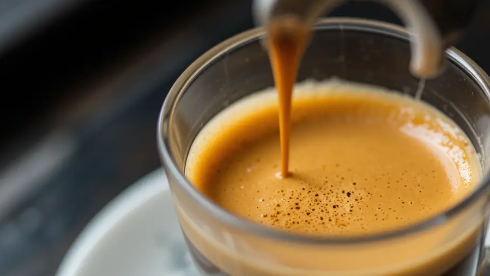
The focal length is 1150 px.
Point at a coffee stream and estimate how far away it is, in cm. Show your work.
Pixel: (286, 76)
Edges: (283, 177), (286, 19)
Size in the image = sqrt((286 - 283)^2 + (177 - 19)^2) = 158 px
Real size ≈ 2.9 cm
Distance from the camera = focal length * real size / size in the image = 1150 * 2.9 / 158 = 21.1 cm
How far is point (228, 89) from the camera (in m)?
0.243
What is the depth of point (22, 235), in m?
0.279
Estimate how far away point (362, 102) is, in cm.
25.4
